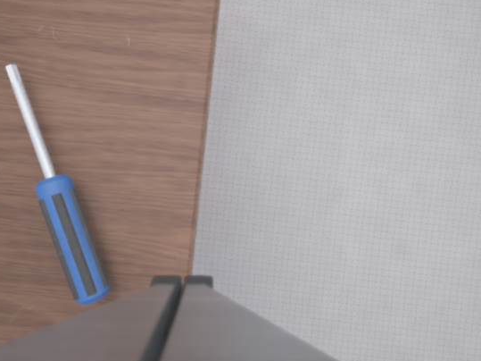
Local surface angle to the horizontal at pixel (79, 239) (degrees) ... 53
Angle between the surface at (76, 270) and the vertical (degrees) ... 82
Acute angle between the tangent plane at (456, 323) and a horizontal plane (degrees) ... 0
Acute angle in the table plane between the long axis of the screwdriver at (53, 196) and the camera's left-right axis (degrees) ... 71
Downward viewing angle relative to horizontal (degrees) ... 85
